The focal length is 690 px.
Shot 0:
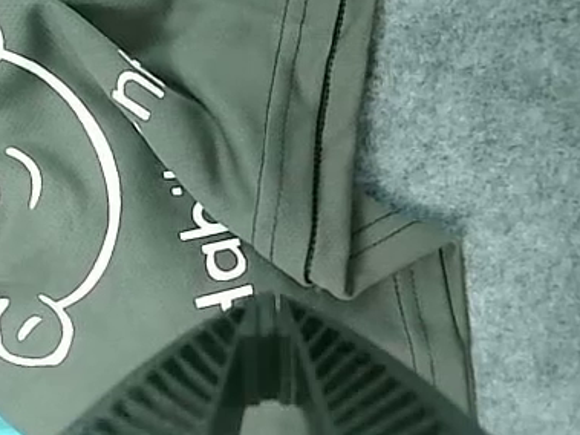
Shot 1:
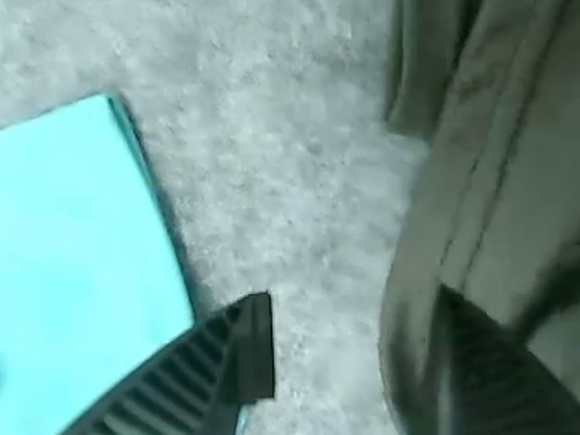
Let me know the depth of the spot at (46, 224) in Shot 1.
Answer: approx. 19.5 centimetres
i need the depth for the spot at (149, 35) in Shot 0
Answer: approx. 23.4 centimetres
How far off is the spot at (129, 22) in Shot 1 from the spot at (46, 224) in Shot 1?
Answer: approx. 6.0 centimetres
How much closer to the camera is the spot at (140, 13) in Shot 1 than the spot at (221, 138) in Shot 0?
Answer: 3.6 centimetres
